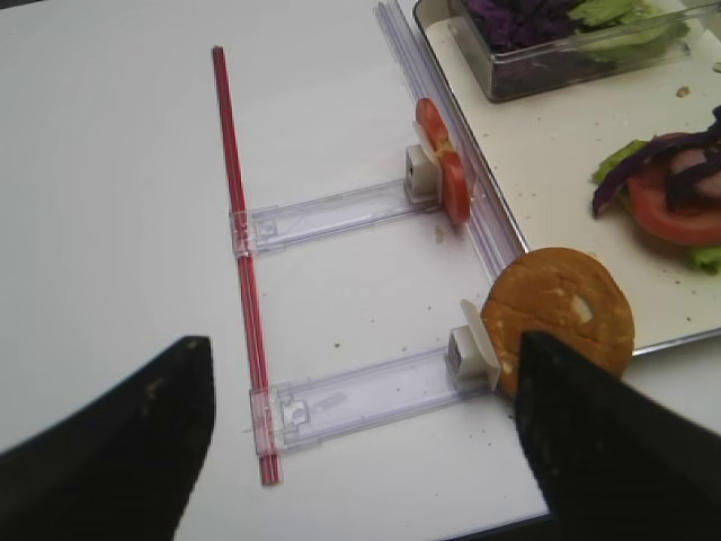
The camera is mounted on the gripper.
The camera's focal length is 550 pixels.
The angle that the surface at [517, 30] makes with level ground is 4 deg.
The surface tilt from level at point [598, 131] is 1 deg.
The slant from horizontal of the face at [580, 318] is 41 deg.
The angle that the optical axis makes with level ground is 59 deg.
